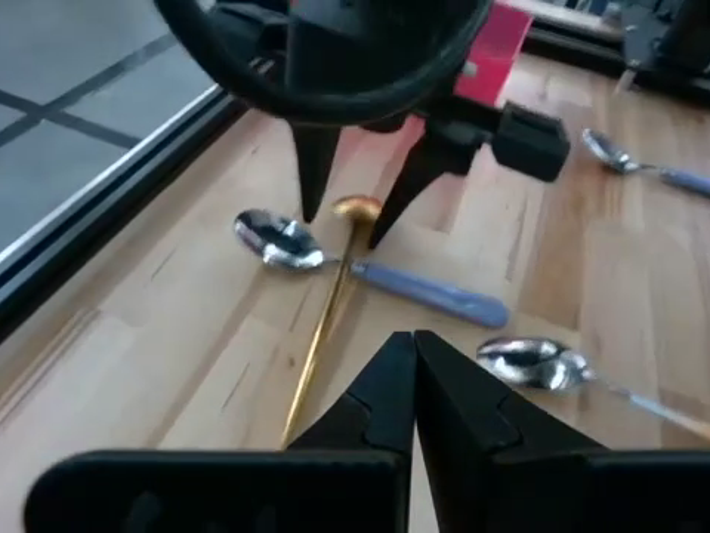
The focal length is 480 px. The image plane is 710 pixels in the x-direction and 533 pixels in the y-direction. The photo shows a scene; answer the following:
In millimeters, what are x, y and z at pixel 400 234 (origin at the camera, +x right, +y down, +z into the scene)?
(30, -21, 314)

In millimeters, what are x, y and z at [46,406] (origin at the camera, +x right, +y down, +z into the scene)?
(-136, 62, 214)

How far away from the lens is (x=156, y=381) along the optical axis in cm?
22.7

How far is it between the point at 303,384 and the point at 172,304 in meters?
0.084

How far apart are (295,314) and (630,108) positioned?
41.8cm

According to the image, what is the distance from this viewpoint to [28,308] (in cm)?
24.1

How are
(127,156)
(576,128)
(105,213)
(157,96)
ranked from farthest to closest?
(157,96) → (576,128) → (127,156) → (105,213)

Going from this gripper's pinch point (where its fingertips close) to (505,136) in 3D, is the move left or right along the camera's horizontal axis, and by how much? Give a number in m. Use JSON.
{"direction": "right", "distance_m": 0.052}

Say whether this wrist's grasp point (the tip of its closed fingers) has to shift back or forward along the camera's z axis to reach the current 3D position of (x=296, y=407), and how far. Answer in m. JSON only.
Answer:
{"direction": "forward", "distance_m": 0.117}

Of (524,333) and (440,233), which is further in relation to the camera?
(440,233)

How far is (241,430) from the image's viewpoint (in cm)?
21.6

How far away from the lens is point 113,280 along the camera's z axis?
26.3 cm

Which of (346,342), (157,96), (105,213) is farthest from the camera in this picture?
(157,96)

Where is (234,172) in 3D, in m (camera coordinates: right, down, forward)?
(-0.083, -0.065, 0.337)

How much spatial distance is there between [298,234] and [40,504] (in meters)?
0.258

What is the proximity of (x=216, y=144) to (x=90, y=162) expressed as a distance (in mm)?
1611

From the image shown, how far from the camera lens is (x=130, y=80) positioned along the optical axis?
6.887ft

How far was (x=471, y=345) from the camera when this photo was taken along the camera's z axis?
0.260 meters

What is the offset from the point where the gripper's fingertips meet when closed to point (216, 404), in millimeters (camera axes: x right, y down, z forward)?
(-78, 44, 114)

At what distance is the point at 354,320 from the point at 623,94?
1.380 feet

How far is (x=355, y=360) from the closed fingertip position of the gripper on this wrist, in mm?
142

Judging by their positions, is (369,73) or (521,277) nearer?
(369,73)

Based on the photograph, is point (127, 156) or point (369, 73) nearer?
point (369, 73)

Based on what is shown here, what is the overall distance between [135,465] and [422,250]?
0.279 metres

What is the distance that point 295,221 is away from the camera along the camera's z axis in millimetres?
300

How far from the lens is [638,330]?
0.279m

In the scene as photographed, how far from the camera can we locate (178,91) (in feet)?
6.856
